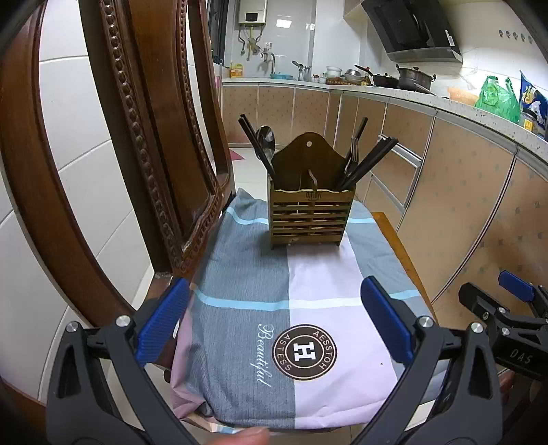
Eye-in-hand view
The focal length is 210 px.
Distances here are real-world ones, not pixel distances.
**Question:** What's the straight distance from the spot at x=247, y=163 over to the spot at x=351, y=67?
**Answer:** Roughly 1.65 meters.

**Question:** For this image, is the spot at x=239, y=46 less than 4 meters away from the camera?
**Answer:** Yep.

**Question:** Estimate how far the spot at x=239, y=46 lies from the spot at x=163, y=243 in the physical scene.
**Answer:** Roughly 2.77 meters.

**Question:** How much distance separates the camera from the spot at x=351, y=67?
**Answer:** Roughly 1.83 meters.

**Question:** The spot at x=163, y=243 or the spot at x=110, y=242: which one is farther away from the camera?
**Answer:** The spot at x=110, y=242.

**Question:** Give the 3D distance separating the spot at x=193, y=323 and the spot at x=356, y=113.
**Answer:** Roughly 1.57 meters.

**Question:** Camera distance of the spot at x=356, y=113?
**Answer:** Roughly 1.31 meters.

**Question:** Distance from camera to the spot at x=193, y=323: does it exceed 0.4 meters?
**Answer:** Nope.

